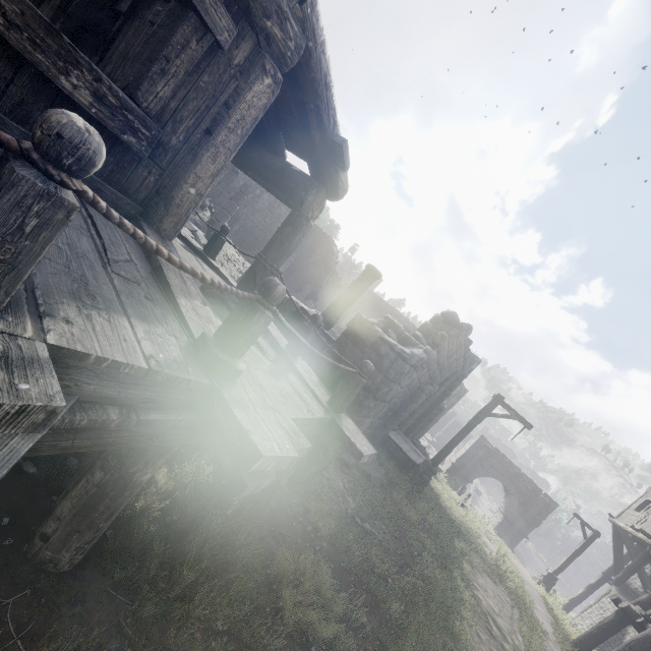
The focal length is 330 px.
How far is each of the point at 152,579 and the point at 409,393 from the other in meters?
8.60

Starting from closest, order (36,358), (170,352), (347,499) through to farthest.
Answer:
(36,358), (170,352), (347,499)

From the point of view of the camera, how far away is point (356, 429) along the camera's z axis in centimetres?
434

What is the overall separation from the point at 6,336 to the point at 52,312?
0.31 metres

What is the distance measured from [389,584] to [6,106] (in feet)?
25.8

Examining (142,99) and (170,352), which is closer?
(170,352)

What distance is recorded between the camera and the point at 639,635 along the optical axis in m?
9.88

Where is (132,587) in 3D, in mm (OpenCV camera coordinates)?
(-1588, 2158, 2682)

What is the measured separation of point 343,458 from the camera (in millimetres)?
8516

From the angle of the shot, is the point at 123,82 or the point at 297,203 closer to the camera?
the point at 123,82

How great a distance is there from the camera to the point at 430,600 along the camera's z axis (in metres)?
6.01

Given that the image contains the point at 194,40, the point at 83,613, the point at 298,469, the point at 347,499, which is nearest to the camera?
the point at 83,613

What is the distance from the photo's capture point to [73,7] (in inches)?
197

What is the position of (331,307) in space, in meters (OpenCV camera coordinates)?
(0.17, -0.55, 10.13)

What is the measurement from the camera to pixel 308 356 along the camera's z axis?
6906 millimetres

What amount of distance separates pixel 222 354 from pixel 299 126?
3779mm

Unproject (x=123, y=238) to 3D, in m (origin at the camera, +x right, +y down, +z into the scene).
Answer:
(-1.84, -0.79, 2.97)

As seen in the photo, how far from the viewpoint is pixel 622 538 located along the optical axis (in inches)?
712

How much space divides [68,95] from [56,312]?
2.14m

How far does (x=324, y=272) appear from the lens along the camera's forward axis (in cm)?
3041

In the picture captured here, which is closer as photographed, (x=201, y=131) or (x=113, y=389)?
(x=113, y=389)

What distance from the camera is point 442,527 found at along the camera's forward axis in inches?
427

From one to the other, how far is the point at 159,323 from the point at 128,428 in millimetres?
716
